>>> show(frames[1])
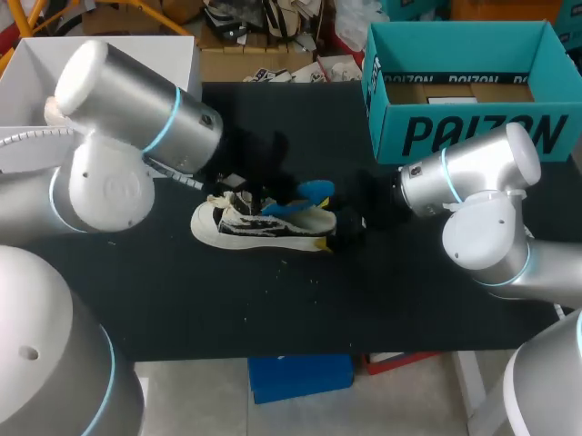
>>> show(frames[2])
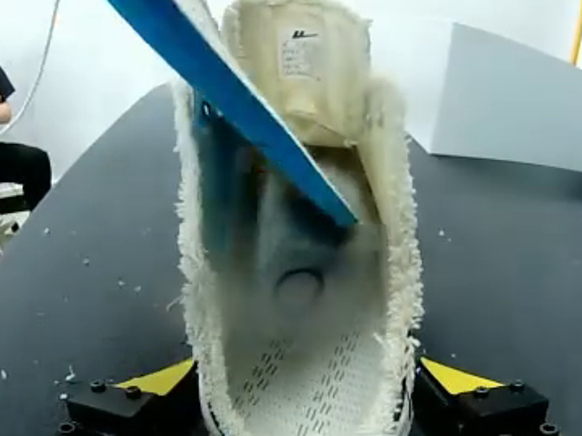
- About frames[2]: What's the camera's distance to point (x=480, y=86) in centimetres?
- The distance from the camera to point (x=480, y=86) is 28.6 cm.
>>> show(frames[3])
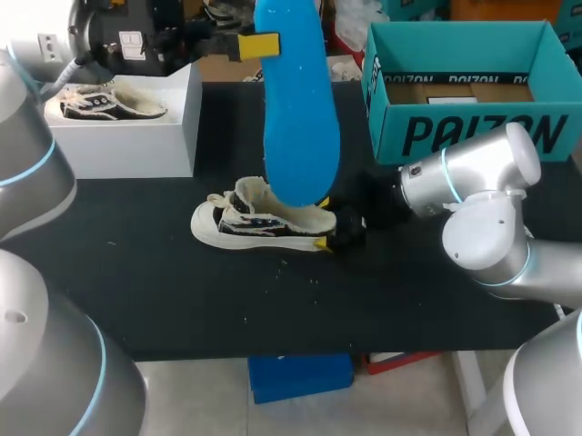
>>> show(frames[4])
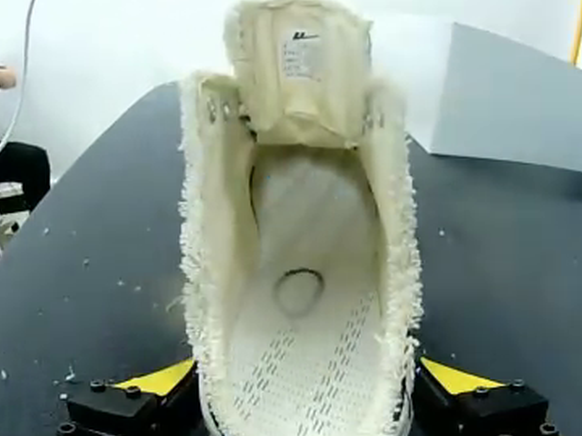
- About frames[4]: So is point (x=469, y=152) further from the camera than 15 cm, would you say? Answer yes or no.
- yes
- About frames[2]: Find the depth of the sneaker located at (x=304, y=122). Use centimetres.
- The scene depth at the sneaker located at (x=304, y=122) is 19.3 cm.
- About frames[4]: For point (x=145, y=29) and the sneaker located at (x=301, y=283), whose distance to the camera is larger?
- Of point (x=145, y=29) and the sneaker located at (x=301, y=283), the more distant from the viewpoint is point (x=145, y=29).
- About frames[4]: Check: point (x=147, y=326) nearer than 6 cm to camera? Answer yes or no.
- no
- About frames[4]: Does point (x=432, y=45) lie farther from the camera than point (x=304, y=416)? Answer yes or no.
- yes
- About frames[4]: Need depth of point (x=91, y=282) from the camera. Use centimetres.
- Seen from the camera, point (x=91, y=282) lies at a depth of 16.9 cm.
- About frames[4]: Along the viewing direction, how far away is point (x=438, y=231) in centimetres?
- Seen from the camera, point (x=438, y=231) lies at a depth of 21.6 cm.
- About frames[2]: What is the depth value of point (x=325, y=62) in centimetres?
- Point (x=325, y=62) appears at a camera distance of 16.7 cm.
